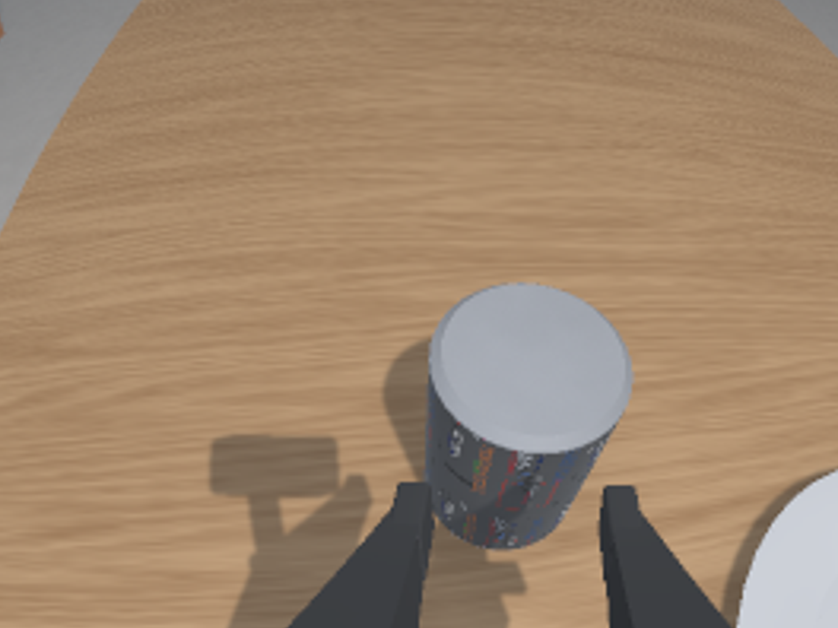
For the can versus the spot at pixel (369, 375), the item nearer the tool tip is the can.
